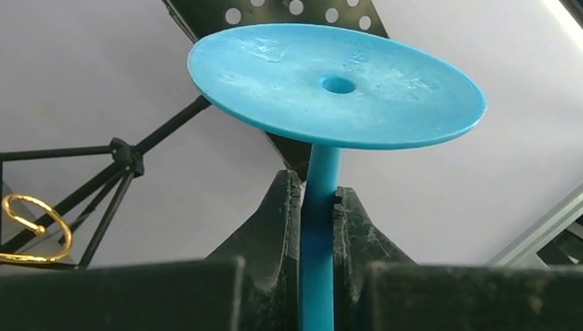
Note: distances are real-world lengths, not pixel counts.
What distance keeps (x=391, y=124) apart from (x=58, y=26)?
0.918m

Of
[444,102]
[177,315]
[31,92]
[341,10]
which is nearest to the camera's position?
[177,315]

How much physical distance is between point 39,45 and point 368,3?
596 mm

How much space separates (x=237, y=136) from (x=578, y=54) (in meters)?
0.621

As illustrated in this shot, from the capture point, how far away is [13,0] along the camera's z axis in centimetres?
87.6

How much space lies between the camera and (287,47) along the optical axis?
0.430ft

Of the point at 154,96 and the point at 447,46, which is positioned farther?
the point at 154,96

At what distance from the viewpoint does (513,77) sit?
79.6cm

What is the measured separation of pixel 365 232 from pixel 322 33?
2.71 inches

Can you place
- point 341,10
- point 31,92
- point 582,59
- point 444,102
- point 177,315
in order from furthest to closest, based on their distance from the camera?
point 31,92 > point 582,59 > point 341,10 > point 444,102 > point 177,315

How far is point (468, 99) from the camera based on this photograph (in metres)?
0.114

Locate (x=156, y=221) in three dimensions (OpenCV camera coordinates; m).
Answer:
(-0.243, 0.102, 0.896)

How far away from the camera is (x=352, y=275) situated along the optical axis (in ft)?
0.244

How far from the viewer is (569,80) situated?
78.6cm

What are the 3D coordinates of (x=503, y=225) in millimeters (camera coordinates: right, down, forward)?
(385, 108, 831)

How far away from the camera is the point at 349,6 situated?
0.714 metres

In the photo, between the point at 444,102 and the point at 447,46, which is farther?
the point at 447,46

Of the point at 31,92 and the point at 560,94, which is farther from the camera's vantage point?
the point at 31,92

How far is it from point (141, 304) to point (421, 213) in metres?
0.849

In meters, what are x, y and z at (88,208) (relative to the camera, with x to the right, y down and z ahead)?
(-0.344, 0.072, 0.842)

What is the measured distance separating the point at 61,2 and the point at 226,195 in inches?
17.93

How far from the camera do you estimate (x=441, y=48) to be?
80.3 cm

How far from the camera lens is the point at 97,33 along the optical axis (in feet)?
2.845
